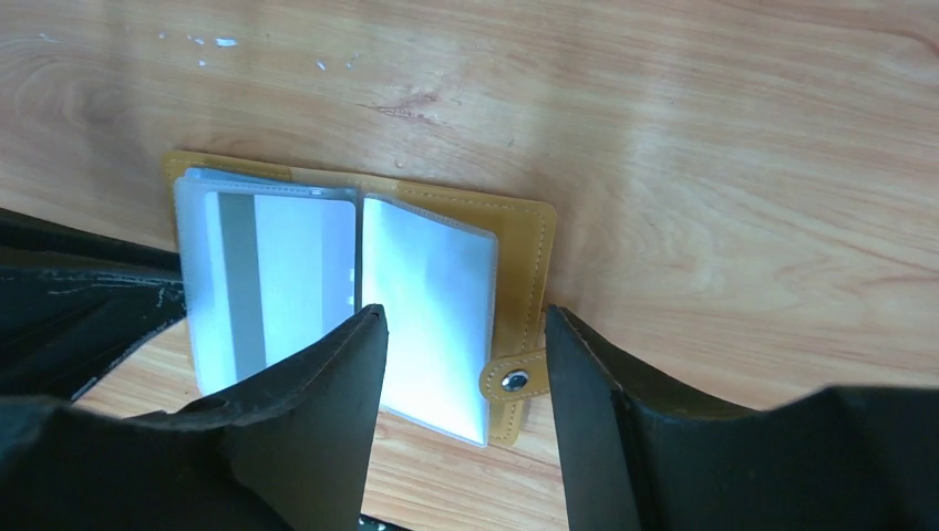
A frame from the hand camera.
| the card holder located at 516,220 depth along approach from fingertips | 1.6 inches |
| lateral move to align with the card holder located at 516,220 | right 1.0 inches |
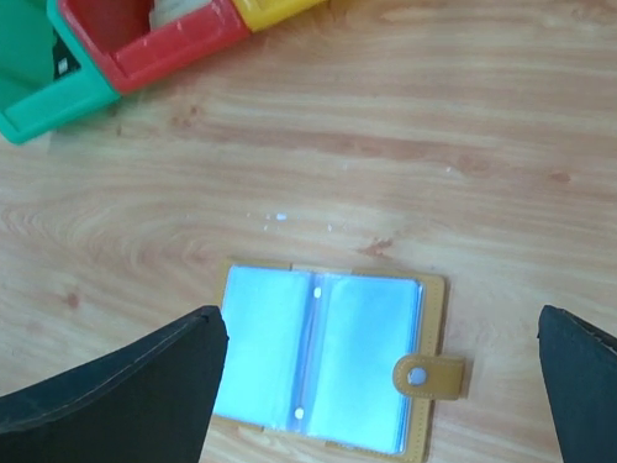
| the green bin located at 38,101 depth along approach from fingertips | 10.7 inches |
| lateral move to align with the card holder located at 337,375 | left 0.8 inches |
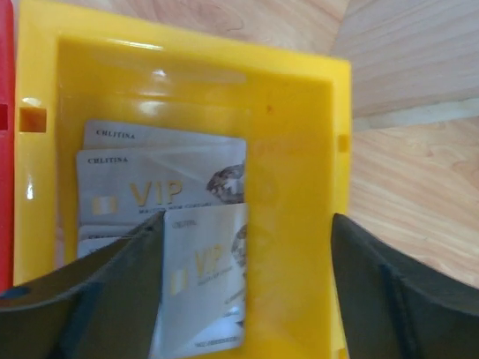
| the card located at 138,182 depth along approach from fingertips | 1.4 inches |
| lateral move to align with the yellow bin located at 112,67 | left 2.0 inches |
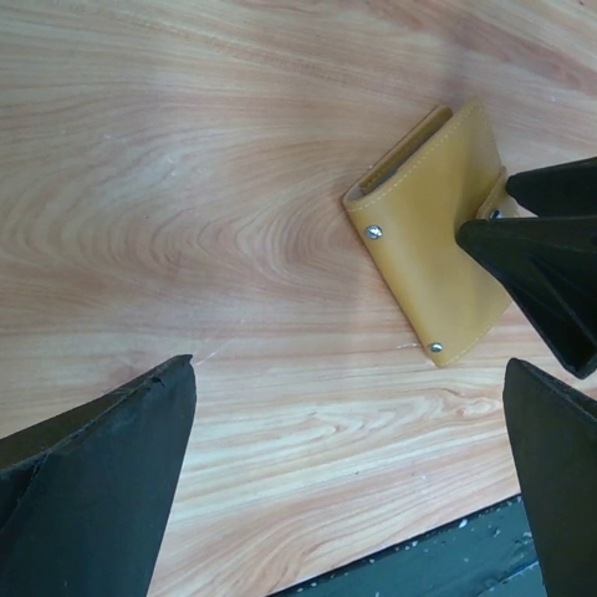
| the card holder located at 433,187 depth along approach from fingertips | 3.9 inches |
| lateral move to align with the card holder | right 1.4 inches |
